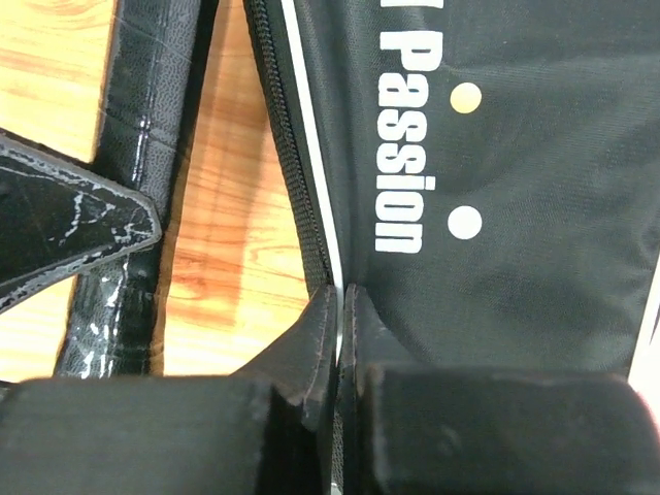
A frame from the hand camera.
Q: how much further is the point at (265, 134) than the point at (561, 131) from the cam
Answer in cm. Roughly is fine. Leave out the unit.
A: 3
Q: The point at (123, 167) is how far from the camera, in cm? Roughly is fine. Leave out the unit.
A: 12
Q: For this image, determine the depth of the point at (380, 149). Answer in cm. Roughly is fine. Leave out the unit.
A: 14
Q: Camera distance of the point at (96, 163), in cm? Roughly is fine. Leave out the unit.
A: 12
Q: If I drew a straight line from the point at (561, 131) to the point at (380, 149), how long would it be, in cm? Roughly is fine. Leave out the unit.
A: 6
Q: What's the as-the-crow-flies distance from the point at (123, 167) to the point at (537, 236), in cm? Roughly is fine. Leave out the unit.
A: 13
